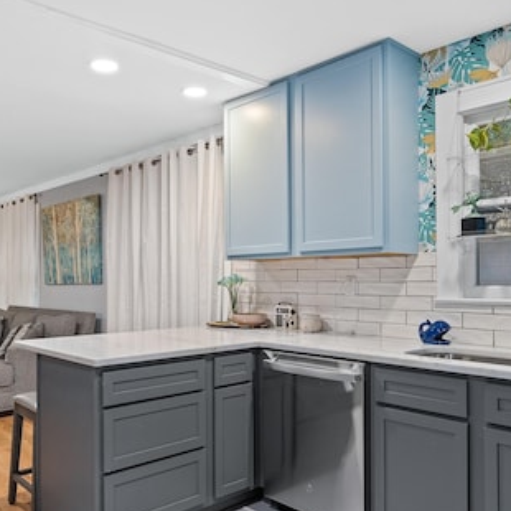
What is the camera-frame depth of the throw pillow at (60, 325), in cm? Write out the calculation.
Opposite edges: (43, 326), (77, 324)
Actual size parallel to the image plane ≈ 34.6 cm
Apparent size = √((77 − 43)² + (326 − 324)²) = 34 px
Focal length ≈ 540 px
Depth = focal length × actual size ÷ apparent size = 540 × 34.6 ÷ 34 = 549.5 cm
